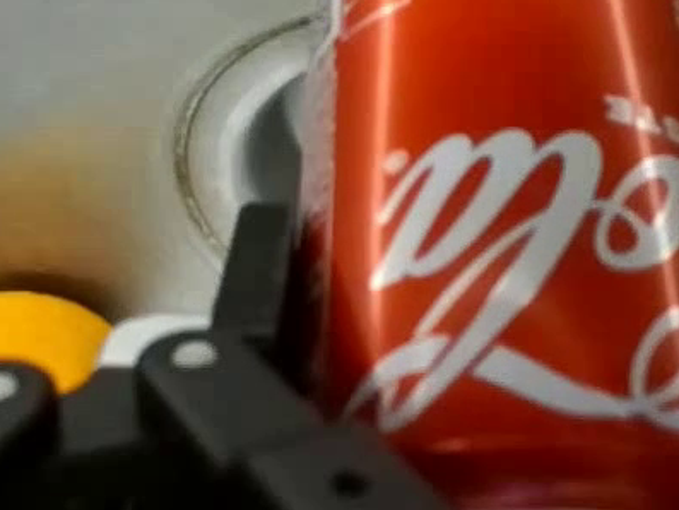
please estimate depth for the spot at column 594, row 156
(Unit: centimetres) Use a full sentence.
The spot at column 594, row 156 appears at a camera distance of 14.0 centimetres.
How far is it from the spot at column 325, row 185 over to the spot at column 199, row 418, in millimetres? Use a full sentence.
In the real scene, the spot at column 325, row 185 and the spot at column 199, row 418 are separated by 51 millimetres, point to point.
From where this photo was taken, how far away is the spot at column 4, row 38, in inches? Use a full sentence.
Seen from the camera, the spot at column 4, row 38 lies at a depth of 9.4 inches.
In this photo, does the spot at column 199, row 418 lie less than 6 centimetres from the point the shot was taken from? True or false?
False.
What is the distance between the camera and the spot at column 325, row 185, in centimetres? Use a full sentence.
The estimated depth of the spot at column 325, row 185 from the camera is 15.4 centimetres.
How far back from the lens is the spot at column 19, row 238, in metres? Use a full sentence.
The distance from the camera to the spot at column 19, row 238 is 0.293 metres.
